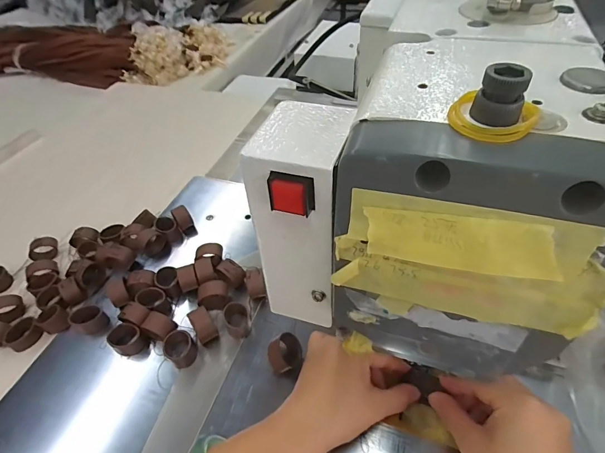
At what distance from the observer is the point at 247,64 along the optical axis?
46.49 inches

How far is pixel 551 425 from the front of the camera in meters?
0.23

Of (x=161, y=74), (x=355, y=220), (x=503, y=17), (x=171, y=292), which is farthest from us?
(x=161, y=74)

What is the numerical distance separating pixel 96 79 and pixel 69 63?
96 millimetres

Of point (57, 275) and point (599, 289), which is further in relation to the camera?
point (57, 275)

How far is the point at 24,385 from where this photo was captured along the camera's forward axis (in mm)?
346

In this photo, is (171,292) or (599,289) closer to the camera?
(599,289)

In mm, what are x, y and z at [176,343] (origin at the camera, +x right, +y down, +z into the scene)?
(-121, 113, 349)

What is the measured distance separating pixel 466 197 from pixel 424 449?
0.24 metres

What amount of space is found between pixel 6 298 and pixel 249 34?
1113 millimetres

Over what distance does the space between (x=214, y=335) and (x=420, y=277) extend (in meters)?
0.25

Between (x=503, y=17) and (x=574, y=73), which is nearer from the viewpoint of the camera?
(x=574, y=73)

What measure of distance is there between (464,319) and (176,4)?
1531 mm

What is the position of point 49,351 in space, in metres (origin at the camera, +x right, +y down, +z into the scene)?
(-0.255, 0.127, 0.366)

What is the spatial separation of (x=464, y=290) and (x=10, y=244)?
85.8cm

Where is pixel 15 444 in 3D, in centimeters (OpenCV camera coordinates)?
(-25.0, 19.1, 31.6)

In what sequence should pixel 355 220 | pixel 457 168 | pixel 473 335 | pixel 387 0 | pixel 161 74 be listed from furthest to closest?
pixel 161 74 > pixel 387 0 > pixel 473 335 > pixel 355 220 > pixel 457 168

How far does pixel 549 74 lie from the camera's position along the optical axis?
0.16 m

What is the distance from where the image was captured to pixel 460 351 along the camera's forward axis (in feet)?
0.62

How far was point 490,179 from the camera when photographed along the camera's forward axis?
128mm

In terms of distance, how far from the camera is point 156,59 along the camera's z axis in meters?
0.97

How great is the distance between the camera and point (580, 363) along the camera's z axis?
297mm

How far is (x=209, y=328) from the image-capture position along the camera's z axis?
356mm
